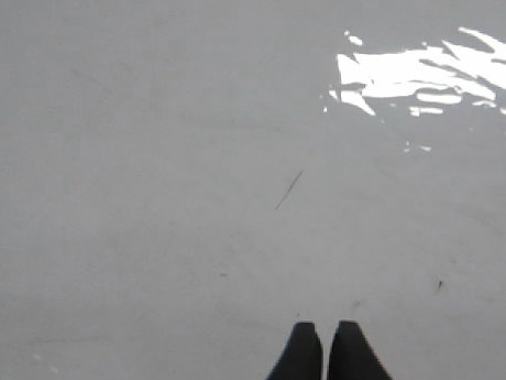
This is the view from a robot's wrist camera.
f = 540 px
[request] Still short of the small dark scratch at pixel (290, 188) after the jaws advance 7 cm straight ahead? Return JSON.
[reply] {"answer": true}
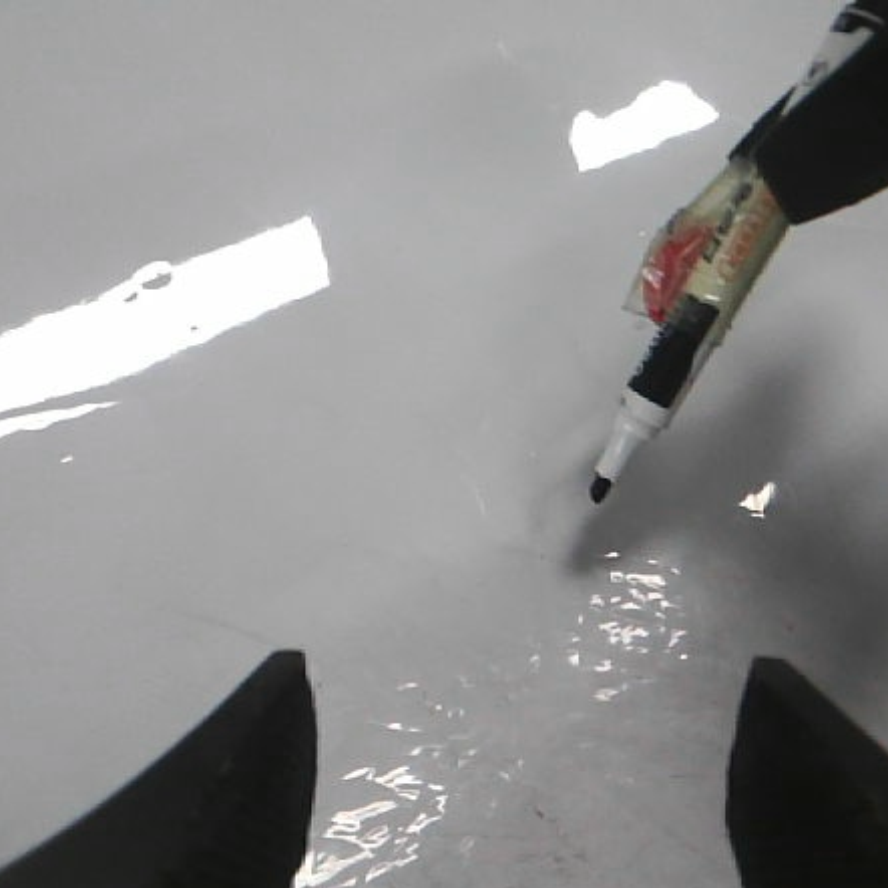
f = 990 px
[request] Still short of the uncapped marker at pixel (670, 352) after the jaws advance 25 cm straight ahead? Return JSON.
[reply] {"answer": false}
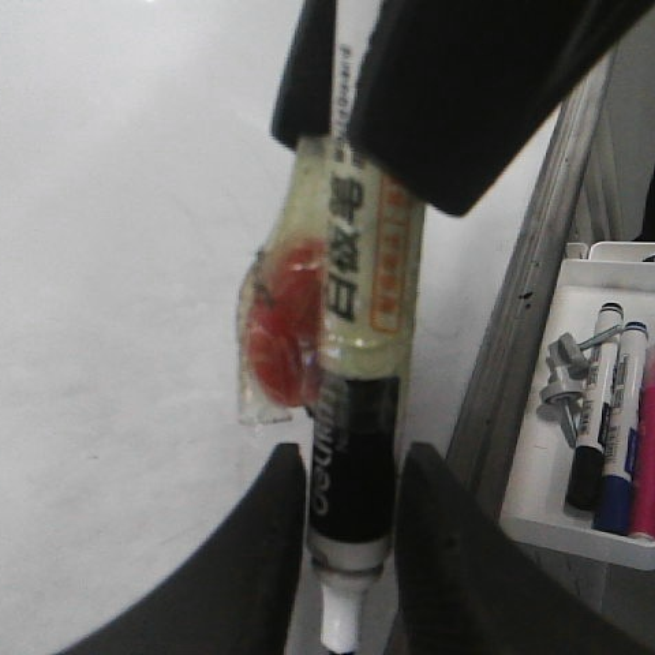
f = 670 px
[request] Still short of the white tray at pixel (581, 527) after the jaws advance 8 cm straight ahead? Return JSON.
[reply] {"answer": true}
